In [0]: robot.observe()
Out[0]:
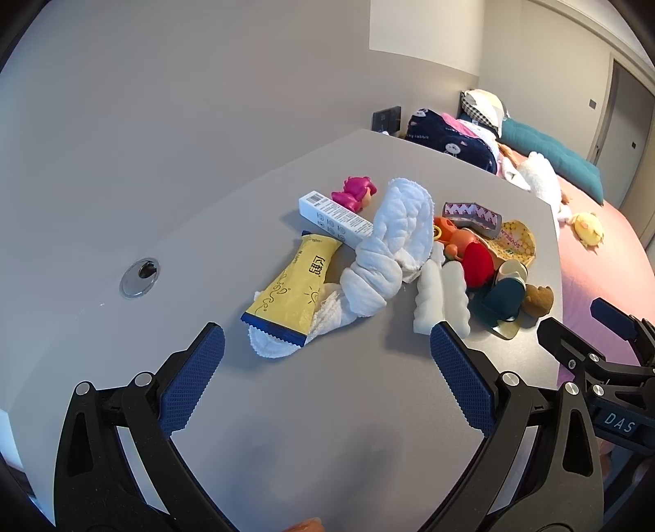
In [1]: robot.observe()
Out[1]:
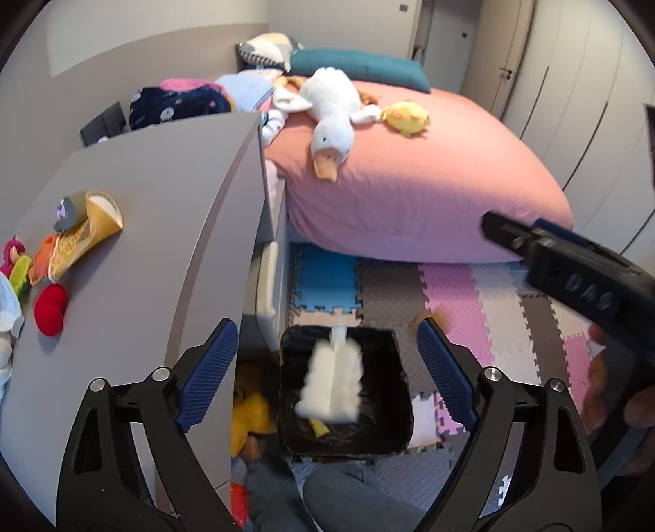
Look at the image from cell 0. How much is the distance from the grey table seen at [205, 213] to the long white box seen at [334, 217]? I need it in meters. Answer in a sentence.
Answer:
Measured point to point, the grey table seen at [205, 213] and the long white box seen at [334, 217] are 0.193 m apart.
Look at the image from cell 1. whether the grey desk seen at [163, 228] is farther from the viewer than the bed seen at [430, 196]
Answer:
Nope
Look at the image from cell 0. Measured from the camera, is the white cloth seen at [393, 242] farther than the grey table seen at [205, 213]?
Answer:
Nope
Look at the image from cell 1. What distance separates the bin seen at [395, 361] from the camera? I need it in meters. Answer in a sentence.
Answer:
From where the picture was taken, the bin seen at [395, 361] is about 0.667 m away.
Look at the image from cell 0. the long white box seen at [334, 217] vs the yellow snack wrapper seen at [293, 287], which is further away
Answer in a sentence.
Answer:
Of the long white box seen at [334, 217] and the yellow snack wrapper seen at [293, 287], the one with the larger depth is the long white box.
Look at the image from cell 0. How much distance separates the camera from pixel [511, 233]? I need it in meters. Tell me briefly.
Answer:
The distance between the lens and pixel [511, 233] is 0.259 m.
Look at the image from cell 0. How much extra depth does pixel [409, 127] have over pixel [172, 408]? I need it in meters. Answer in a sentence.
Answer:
Along the optical axis, pixel [409, 127] is offset behind pixel [172, 408] by 0.616 m.
